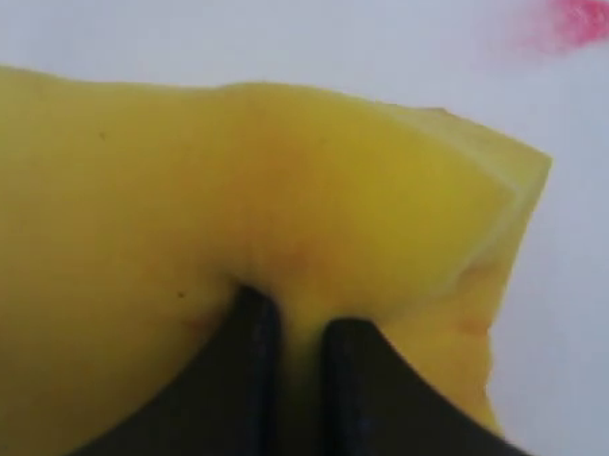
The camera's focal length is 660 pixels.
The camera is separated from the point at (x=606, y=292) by 148 millimeters.
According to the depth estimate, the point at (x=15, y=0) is 179 millimeters from the camera.
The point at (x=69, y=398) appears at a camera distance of 134 millimeters.
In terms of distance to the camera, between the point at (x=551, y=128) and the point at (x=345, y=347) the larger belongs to the point at (x=551, y=128).
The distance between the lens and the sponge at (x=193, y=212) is 133 millimeters.
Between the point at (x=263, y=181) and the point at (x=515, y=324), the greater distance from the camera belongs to the point at (x=515, y=324).
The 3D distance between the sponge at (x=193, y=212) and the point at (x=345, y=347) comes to 52 millimeters.
